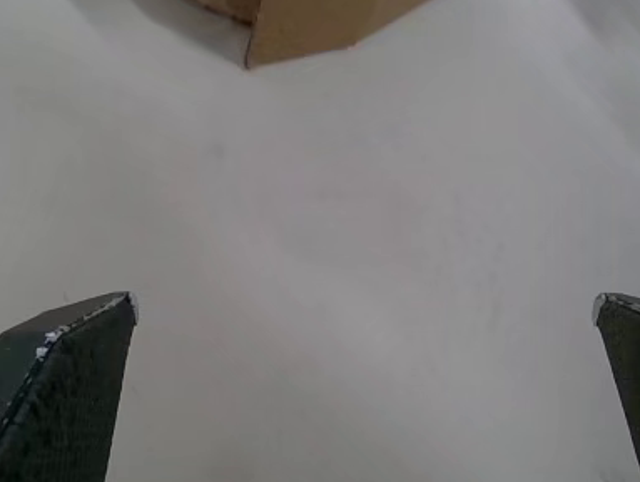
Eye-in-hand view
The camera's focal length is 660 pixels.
How far does pixel 81,328 sit from pixel 446,282 in cm?
14.5 centimetres
Which one is farther, camera-wise: pixel 478,253 or pixel 81,328?
Pixel 478,253
what is distance of pixel 12,358 to the camera
Give it in cm.
6.8 centimetres
Compared with pixel 446,282, is pixel 430,7 closer to the camera? (yes/no)
No
Quick one: depth of pixel 49,447 in cm?
6.7 centimetres
What distance separates pixel 450,240 from the camera in cm?
21.7 centimetres
In three-dimensional space, how far apart are pixel 450,240 and pixel 478,253 in cm?
1.1 centimetres
